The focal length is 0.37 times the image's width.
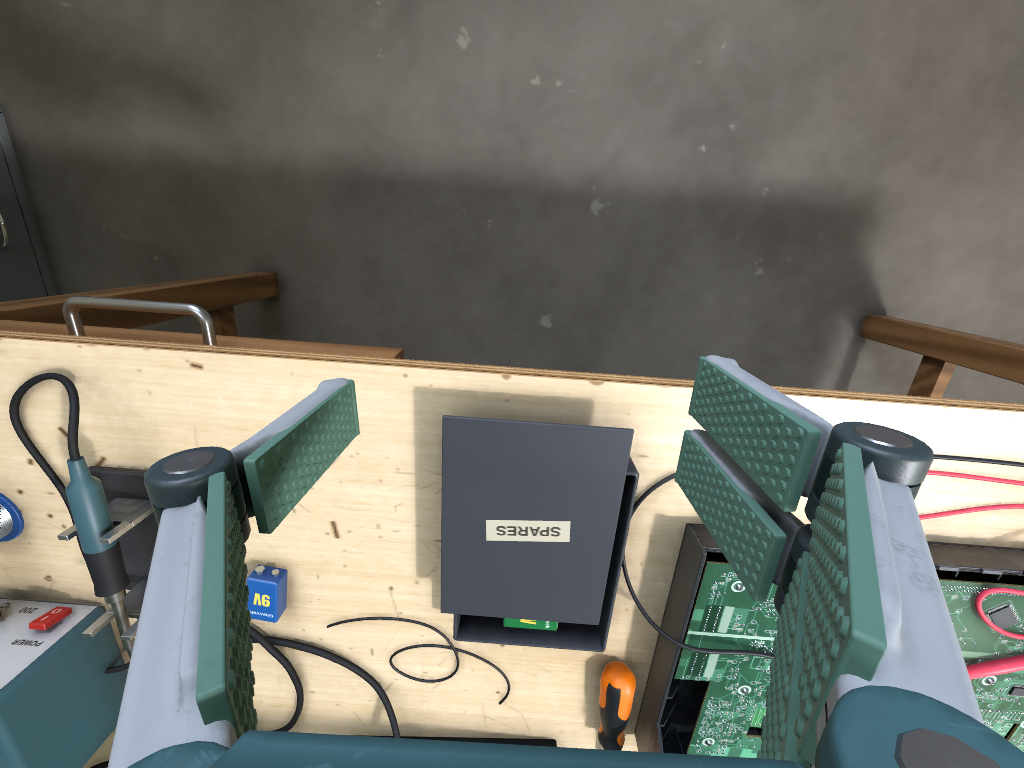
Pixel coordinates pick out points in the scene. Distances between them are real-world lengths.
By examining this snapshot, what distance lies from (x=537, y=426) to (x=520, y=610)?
158 mm

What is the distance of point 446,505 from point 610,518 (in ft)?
0.38

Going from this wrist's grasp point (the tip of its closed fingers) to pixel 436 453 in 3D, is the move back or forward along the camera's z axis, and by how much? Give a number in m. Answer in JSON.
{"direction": "forward", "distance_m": 0.135}

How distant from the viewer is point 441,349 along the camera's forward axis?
1.07 metres

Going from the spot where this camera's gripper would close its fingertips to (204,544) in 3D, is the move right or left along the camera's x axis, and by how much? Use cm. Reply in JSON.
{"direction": "left", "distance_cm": 6.8}

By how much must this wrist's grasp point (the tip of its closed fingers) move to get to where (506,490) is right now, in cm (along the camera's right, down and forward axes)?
(-0.7, 5.8, 10.9)

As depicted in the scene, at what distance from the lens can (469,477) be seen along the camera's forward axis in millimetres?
281

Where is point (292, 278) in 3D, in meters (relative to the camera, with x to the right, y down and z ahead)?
(-0.546, -0.263, 1.022)

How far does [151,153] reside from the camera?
3.079 ft

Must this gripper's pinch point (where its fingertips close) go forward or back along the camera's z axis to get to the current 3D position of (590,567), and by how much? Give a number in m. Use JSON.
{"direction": "forward", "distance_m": 0.128}

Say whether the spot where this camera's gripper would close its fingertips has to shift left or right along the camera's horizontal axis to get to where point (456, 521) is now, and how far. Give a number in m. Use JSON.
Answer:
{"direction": "left", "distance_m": 0.043}

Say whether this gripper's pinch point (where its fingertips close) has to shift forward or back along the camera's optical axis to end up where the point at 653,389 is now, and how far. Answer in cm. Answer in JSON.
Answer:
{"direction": "forward", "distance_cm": 11.2}

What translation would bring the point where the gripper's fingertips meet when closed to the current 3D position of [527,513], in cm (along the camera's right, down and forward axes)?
(0.7, 7.5, 11.4)

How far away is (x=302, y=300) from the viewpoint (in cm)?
104.0

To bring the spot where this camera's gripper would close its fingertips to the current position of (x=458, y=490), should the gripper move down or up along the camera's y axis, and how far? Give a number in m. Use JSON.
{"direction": "down", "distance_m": 0.058}

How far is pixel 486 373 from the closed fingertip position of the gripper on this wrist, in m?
0.12

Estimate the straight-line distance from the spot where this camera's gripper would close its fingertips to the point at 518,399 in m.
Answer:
0.12

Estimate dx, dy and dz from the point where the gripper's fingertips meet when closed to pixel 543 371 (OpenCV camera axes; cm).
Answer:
(1.9, -2.5, 12.3)

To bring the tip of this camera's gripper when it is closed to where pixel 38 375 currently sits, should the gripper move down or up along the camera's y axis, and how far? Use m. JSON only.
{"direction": "up", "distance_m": 0.022}

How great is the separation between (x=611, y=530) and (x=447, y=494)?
119mm
